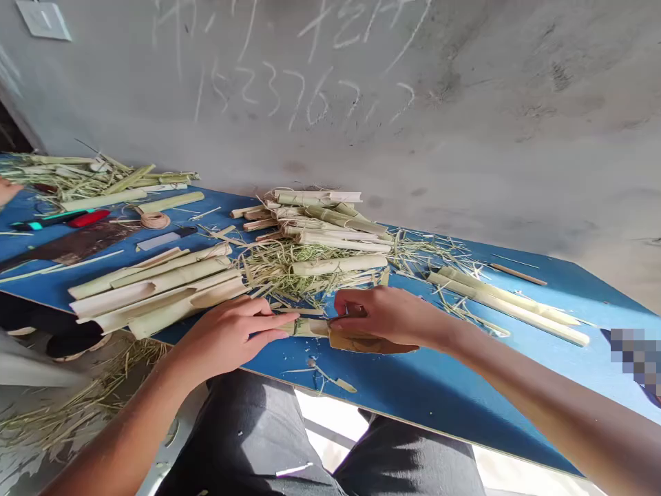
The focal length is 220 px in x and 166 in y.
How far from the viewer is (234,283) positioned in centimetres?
34.4

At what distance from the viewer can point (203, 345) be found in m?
0.211

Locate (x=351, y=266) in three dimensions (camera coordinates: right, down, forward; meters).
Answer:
(0.039, 0.050, 0.468)

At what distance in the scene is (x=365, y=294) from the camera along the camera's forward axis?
287 millimetres

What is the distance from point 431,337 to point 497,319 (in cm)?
29.3

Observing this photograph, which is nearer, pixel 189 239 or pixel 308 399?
pixel 189 239

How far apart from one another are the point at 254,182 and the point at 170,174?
0.932ft

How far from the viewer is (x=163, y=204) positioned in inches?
19.71

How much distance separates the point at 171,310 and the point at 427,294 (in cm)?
45.3

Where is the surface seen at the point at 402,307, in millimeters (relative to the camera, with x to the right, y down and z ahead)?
(76, 87, 260)

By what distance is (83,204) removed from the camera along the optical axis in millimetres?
422

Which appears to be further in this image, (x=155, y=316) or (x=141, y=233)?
(x=141, y=233)

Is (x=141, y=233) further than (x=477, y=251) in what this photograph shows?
No

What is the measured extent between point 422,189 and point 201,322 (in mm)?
710

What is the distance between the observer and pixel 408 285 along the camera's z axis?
1.600 ft

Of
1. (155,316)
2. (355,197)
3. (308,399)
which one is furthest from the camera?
(355,197)

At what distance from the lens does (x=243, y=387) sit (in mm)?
407

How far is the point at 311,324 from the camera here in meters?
0.314

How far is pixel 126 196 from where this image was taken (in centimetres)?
50.0

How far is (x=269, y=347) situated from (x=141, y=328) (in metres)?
0.162

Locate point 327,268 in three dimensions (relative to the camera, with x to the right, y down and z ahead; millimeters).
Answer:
(-8, 52, 426)

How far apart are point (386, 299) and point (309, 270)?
0.169m

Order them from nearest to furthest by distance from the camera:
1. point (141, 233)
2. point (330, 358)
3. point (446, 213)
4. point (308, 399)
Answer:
point (330, 358), point (141, 233), point (308, 399), point (446, 213)
